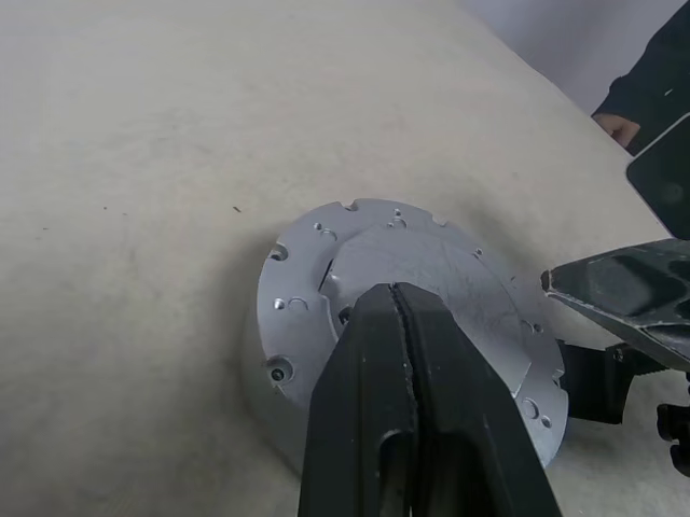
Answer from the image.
pixel (229, 355) range from camera = 12.6 cm.
estimated 3D distance, the notched grey lid near (431, 269) to pixel (274, 280) = 5.0 cm.
sensor-to-notched grey lid near (431, 269) distance = 13.3 cm.
pixel (274, 280) depth = 11.2 cm.
camera depth of pixel (427, 250) = 13.8 cm.
